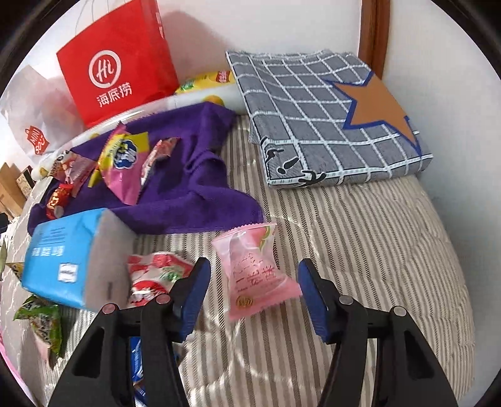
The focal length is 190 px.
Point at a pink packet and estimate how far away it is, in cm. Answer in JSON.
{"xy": [254, 275], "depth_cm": 10.0}
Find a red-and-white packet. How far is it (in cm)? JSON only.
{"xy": [157, 272], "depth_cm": 13.0}
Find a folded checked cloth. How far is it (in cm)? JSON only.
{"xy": [329, 119], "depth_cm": 21.9}
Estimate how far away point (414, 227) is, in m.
0.16
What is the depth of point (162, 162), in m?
0.22
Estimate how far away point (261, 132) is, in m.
0.18
